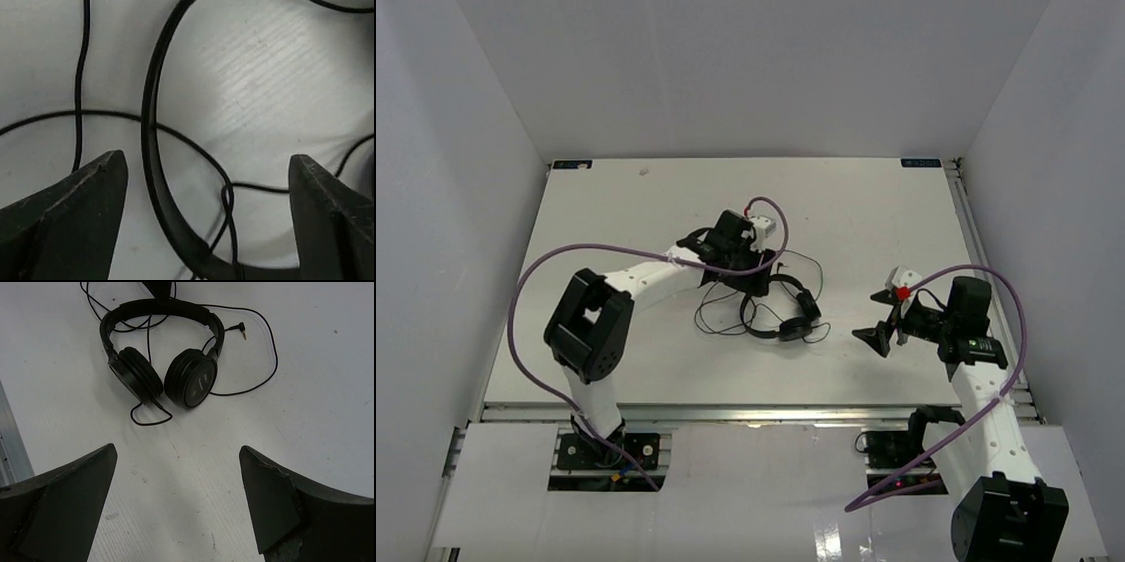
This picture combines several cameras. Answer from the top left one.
(1) From the wrist camera view, how far is the headband located at <166, 210> from the fingertips?
Solution: About 63 millimeters.
